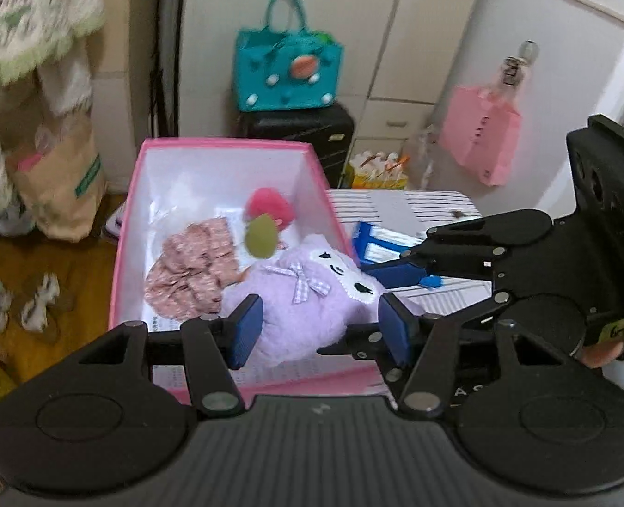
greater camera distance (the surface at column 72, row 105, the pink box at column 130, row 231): the surface at column 72, row 105
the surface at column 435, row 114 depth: 1300mm
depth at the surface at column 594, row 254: 128mm
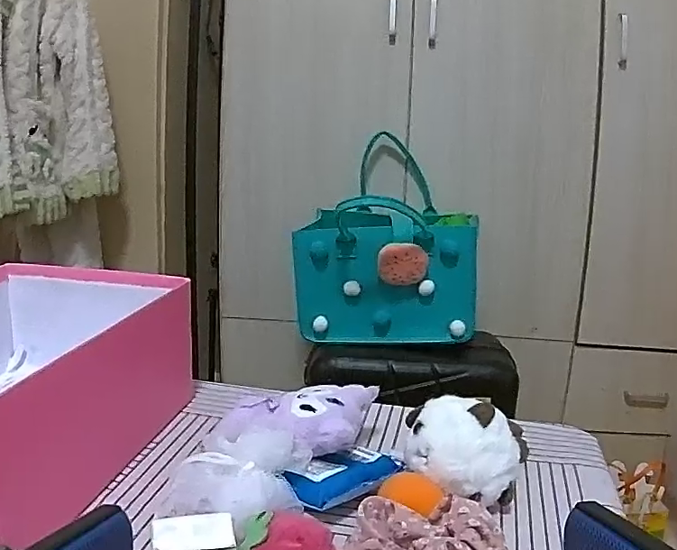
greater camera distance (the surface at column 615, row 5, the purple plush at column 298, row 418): the surface at column 615, row 5
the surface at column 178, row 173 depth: 1429mm
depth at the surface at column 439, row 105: 1180mm
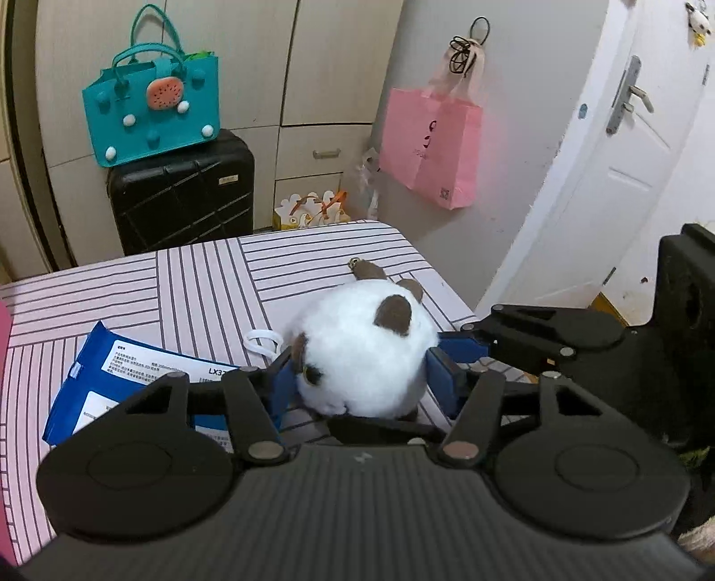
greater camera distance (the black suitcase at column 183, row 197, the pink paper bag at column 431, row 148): the pink paper bag
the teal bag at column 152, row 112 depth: 518mm
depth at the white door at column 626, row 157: 659mm
